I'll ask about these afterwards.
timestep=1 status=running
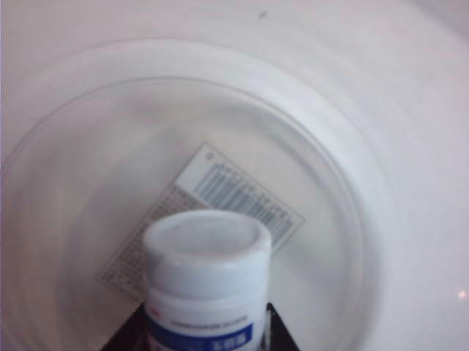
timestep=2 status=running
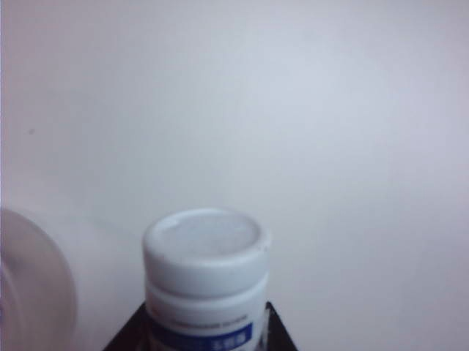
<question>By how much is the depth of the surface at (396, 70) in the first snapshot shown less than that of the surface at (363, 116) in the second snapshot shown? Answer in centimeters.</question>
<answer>14.1 cm</answer>
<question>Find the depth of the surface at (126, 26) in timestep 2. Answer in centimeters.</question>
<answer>approx. 25.0 cm</answer>
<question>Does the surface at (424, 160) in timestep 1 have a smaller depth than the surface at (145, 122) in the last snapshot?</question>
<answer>yep</answer>
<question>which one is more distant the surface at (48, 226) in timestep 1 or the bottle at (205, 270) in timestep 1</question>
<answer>the surface at (48, 226) in timestep 1</answer>
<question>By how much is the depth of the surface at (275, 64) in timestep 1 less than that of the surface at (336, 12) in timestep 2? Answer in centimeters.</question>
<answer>14.1 cm</answer>
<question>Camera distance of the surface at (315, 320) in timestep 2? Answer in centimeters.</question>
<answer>approx. 24.7 cm</answer>
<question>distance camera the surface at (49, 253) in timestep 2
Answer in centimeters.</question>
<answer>approx. 24.6 cm</answer>
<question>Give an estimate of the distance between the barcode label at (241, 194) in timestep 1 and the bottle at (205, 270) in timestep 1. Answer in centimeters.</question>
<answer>approx. 4.4 cm</answer>
